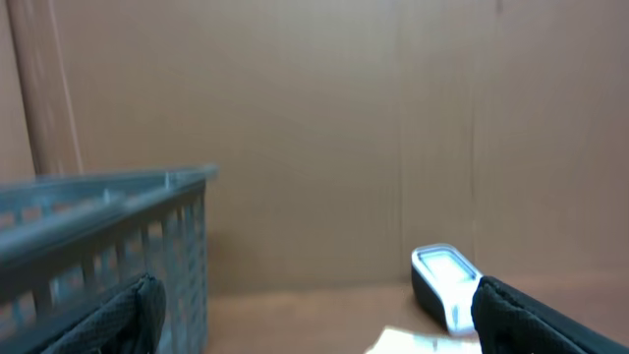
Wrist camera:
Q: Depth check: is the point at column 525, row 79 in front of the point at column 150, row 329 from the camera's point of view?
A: no
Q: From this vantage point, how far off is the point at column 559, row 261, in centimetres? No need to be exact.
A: The camera's distance to the point at column 559, row 261 comes out to 65 cm.
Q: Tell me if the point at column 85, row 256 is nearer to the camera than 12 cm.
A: no
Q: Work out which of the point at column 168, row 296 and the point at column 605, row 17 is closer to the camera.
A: Of the point at column 168, row 296 and the point at column 605, row 17, the camera is closer to the point at column 168, row 296.
